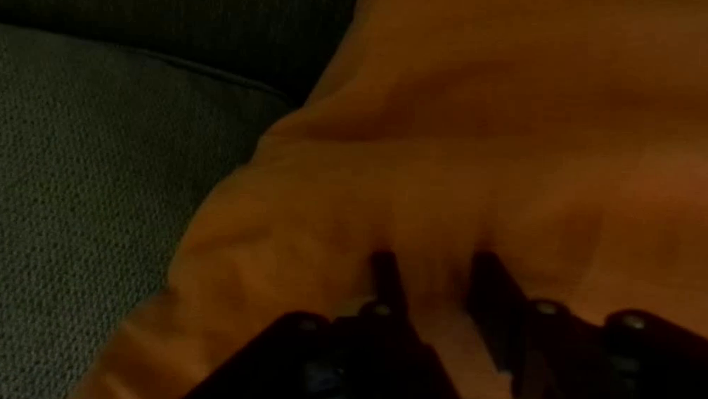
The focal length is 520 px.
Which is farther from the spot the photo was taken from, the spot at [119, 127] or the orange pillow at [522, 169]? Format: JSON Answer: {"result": "spot at [119, 127]"}
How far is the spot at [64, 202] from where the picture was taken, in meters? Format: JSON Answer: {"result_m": 0.227}
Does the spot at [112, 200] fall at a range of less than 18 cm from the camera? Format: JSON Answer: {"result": false}
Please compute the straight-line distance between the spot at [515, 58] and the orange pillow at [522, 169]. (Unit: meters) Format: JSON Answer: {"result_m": 0.041}
